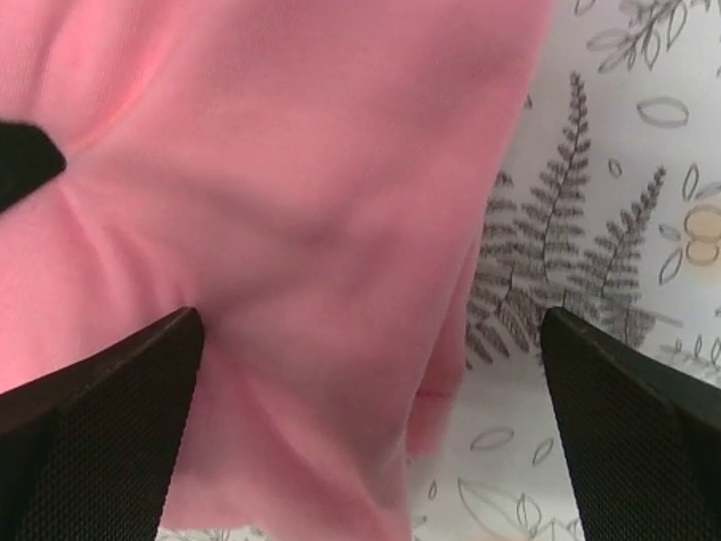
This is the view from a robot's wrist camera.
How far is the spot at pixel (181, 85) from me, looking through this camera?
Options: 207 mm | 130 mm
130 mm
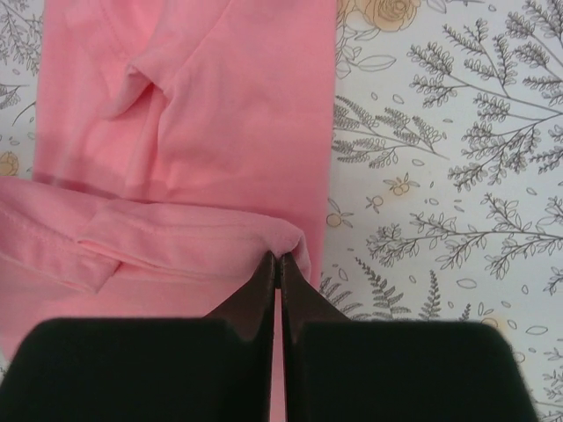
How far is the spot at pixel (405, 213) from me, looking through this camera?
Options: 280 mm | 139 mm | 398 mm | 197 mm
197 mm
